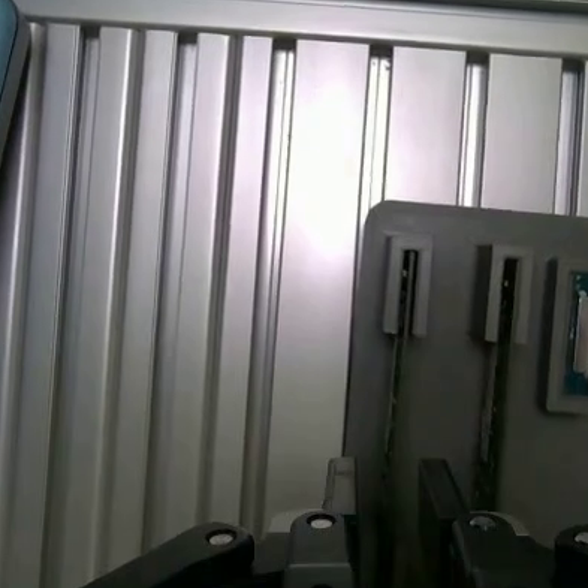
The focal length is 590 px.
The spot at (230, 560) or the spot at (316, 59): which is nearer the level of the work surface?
It's the spot at (316, 59).

